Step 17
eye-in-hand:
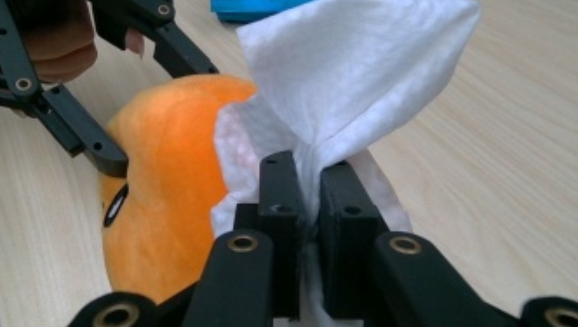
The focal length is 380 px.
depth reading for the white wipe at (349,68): 104 mm
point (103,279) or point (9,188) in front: Point (103,279)
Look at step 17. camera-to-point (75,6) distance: 185 mm
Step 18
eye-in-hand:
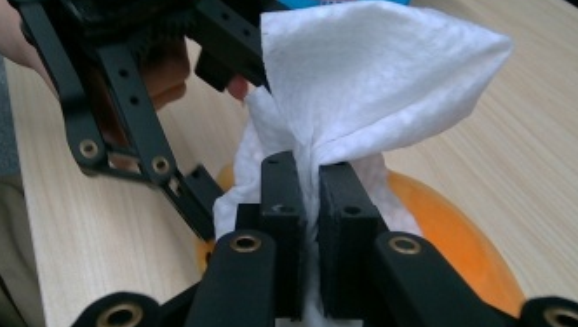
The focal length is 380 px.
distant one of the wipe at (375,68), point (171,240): Point (171,240)
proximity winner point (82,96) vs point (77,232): Point (82,96)
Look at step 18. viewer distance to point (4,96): 1092 mm
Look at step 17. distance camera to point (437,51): 99 mm
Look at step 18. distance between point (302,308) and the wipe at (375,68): 58 mm
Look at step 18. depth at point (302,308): 80 mm
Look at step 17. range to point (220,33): 352 mm
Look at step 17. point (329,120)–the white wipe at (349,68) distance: 15 mm
